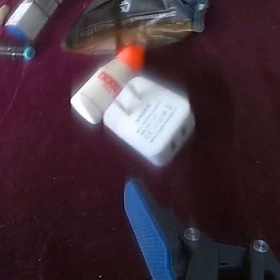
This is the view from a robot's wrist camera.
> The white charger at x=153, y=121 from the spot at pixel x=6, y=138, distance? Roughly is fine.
16 cm
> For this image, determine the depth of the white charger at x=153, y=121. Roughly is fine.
15 cm
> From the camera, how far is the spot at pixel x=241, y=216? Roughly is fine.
13 cm
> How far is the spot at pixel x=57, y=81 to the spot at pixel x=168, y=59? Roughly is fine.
11 cm
